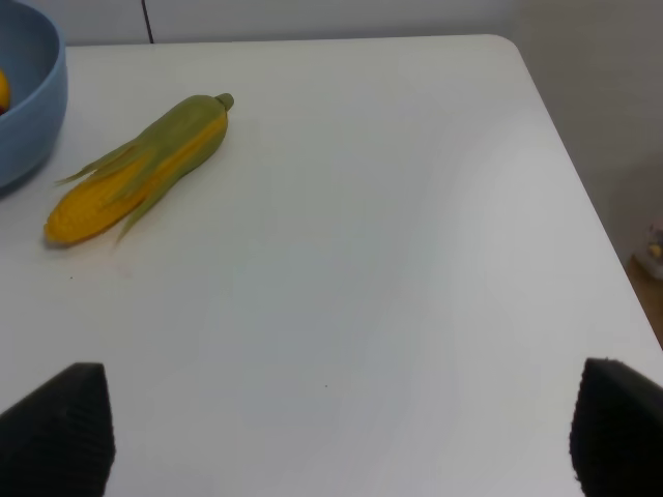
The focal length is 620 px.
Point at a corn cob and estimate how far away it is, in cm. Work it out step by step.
Position in the image: (132, 176)
Endpoints: (45, 238), (227, 119)
Span in pixels = √((227 − 45)² + (238 − 119)²) = 217 px
Physical span ≈ 17.2 cm
Distance = focal length × physical span / span in pixels = 620 × 17.2 / 217 = 49.1 cm
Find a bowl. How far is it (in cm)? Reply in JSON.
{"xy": [33, 64], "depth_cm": 52.5}
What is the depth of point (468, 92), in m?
0.615
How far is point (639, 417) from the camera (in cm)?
9.9
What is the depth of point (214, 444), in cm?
38.7
